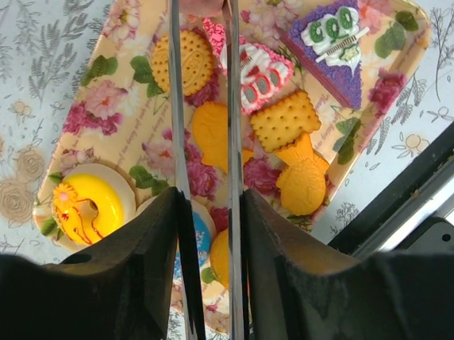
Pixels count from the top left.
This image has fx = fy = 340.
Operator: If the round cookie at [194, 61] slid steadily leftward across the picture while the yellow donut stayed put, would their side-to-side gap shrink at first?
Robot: yes
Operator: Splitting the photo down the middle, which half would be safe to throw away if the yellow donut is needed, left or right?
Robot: right
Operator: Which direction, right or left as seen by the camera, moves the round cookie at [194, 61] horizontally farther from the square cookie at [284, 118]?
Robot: left
